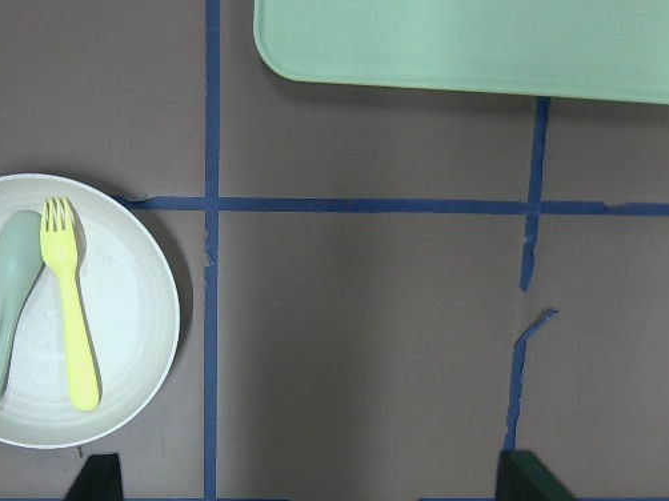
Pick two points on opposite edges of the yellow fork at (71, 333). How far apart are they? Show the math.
Real size ≈ 15.8 cm
Opposite edges: (52, 197), (83, 410)
Size in pixels = sqrt((83 - 52)^2 + (410 - 197)^2) = 215 px
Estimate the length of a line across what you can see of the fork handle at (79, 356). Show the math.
Real size ≈ 10.1 cm
Opposite edges: (71, 277), (86, 411)
Size in pixels = sqrt((86 - 71)^2 + (411 - 277)^2) = 135 px
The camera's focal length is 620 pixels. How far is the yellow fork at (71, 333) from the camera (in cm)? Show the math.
Depth = focal length * real size / size in pixels = 620 * 15.8 / 215 = 45.6 cm
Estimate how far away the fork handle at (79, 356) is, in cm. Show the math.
Depth = focal length * real size / size in pixels = 620 * 10.1 / 135 = 46.4 cm
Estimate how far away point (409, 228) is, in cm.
46.5
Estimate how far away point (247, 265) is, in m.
0.47
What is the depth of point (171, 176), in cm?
45.5
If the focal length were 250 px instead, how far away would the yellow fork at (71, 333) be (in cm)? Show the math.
Depth = focal length * real size / size in pixels = 250 * 15.8 / 215 = 18.4 cm
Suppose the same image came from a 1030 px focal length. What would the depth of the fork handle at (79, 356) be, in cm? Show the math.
Depth = focal length * real size / size in pixels = 1030 * 10.1 / 135 = 77.1 cm
